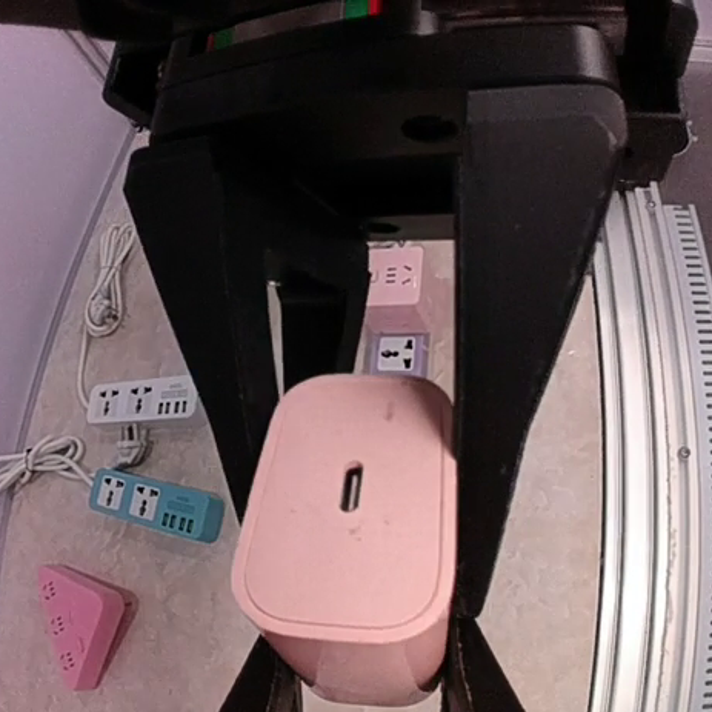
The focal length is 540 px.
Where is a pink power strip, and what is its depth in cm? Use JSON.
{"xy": [89, 614], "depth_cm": 47.4}
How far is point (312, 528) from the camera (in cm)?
6.6
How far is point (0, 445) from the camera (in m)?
0.637
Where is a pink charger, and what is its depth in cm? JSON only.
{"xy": [343, 569], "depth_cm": 6.2}
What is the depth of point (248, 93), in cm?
6.9
